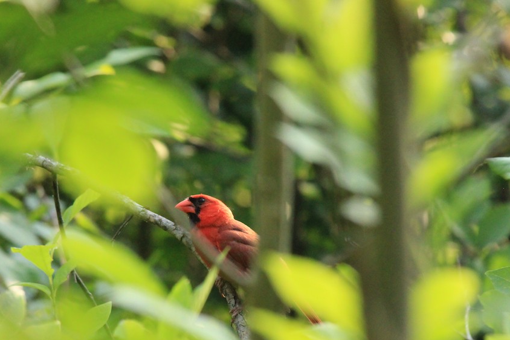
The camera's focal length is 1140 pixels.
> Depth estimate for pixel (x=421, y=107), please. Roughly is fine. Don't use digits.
Six hundred millimetres.
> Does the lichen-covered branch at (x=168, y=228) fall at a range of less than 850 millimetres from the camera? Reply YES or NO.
NO.
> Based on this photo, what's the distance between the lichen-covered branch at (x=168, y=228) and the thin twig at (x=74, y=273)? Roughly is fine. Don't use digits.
Two hundred seventy-two millimetres.
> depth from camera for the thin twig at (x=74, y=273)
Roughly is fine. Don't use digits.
One thousand two hundred eleven millimetres.
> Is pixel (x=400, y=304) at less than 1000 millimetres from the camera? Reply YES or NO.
YES.
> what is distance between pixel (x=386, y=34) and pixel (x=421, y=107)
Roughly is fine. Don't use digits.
Fifty-eight millimetres.
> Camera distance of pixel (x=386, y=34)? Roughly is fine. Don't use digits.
Five hundred fifty-seven millimetres.
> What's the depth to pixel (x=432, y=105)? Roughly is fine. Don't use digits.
Six hundred millimetres.
